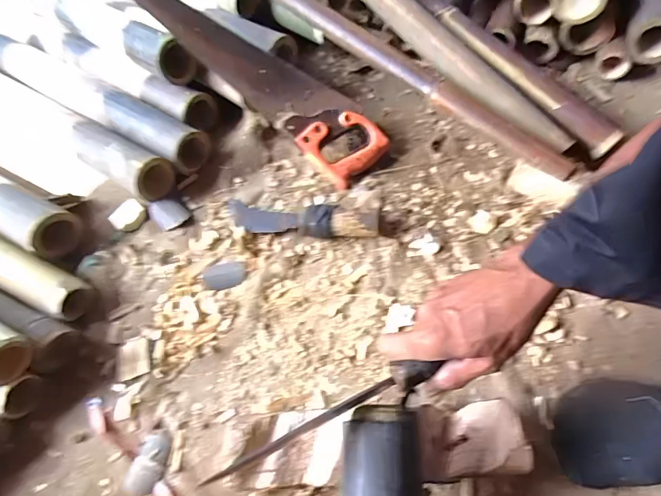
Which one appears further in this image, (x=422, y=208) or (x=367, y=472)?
(x=422, y=208)

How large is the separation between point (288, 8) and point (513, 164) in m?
0.47

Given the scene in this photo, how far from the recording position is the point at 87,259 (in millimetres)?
614

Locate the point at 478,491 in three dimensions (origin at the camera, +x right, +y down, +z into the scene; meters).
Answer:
(0.155, 0.254, 0.445)

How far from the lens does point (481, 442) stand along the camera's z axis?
433mm

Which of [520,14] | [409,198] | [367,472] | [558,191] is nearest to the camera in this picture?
[367,472]

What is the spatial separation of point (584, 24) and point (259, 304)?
701mm

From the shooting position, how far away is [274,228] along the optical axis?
24.56 inches

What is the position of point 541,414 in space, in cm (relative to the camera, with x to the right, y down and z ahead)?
(23.6, 18.5, 47.5)

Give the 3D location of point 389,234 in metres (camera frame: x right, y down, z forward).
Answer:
(0.085, -0.019, 0.616)

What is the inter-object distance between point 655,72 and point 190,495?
91.8cm

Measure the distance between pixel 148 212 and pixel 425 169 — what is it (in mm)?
434

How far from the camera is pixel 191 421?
49.7cm

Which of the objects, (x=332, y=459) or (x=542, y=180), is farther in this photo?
(x=542, y=180)

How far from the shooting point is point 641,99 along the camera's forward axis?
0.71 meters

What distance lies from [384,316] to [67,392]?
15.76 inches

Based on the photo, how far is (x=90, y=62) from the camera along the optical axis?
0.80 metres

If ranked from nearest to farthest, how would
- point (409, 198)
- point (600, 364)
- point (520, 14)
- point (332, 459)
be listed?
point (332, 459) → point (600, 364) → point (409, 198) → point (520, 14)

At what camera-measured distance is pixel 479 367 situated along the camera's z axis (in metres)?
0.35

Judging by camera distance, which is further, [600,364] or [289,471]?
[600,364]

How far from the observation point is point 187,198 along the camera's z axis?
0.67 m

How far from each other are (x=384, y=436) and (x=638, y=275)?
0.23 m

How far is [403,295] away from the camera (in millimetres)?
565
